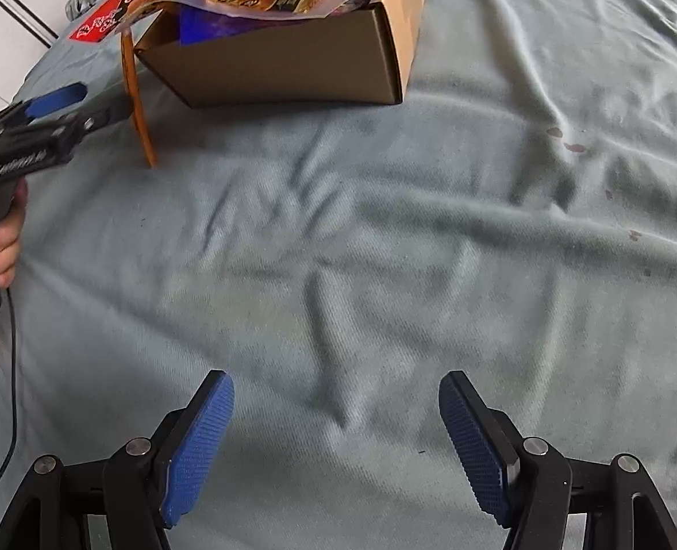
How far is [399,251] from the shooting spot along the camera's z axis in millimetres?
187

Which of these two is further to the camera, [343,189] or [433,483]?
[343,189]

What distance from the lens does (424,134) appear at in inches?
7.89

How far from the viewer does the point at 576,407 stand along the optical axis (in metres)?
0.137

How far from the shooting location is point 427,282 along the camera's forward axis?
178 mm

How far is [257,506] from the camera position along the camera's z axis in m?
0.168

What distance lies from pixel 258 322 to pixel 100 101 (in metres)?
0.373

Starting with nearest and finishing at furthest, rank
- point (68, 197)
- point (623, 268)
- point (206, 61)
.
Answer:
1. point (623, 268)
2. point (206, 61)
3. point (68, 197)

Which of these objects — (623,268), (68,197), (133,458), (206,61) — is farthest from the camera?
(68,197)

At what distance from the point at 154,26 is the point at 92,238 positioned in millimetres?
184

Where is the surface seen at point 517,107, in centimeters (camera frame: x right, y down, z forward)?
(11.2, -10.5, 18.6)

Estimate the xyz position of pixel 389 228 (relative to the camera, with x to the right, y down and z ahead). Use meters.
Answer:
(0.028, -0.025, 0.192)

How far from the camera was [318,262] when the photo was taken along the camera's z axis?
19.8cm

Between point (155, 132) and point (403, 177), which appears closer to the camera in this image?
point (403, 177)

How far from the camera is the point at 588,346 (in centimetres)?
14.3

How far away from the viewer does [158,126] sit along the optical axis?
0.273m

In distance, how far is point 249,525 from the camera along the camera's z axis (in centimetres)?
16.5

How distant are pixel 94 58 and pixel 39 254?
36.1 centimetres

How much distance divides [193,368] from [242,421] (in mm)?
46

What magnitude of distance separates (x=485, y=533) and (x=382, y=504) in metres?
0.056

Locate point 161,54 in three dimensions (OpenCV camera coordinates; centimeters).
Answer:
(-12.4, -15.6, 19.4)

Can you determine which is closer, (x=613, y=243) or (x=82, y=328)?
(x=613, y=243)

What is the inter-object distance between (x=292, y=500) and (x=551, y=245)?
0.631 feet
